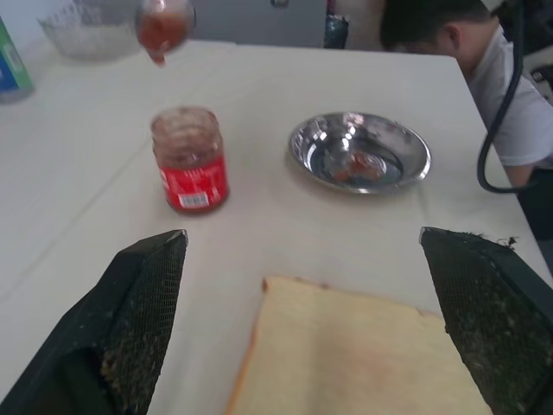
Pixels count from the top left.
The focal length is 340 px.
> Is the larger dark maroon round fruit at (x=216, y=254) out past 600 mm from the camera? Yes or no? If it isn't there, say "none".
none
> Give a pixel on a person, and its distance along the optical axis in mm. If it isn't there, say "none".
(x=467, y=42), 750 mm
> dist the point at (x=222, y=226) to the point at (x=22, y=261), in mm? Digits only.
164
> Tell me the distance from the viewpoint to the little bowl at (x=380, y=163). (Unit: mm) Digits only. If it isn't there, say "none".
353
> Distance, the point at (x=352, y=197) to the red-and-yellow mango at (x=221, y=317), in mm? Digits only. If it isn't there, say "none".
none
